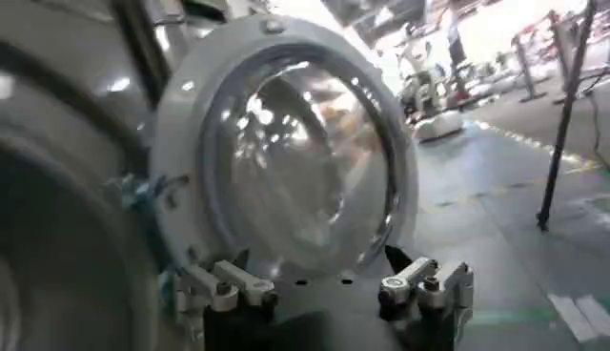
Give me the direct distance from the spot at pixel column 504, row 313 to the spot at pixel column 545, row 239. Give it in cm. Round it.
43
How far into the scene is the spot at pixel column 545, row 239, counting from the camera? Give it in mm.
1098
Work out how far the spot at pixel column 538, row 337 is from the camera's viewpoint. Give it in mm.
727
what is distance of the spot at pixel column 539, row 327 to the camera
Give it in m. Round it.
0.75
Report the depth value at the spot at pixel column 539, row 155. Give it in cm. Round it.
205
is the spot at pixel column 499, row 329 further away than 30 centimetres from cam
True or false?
True
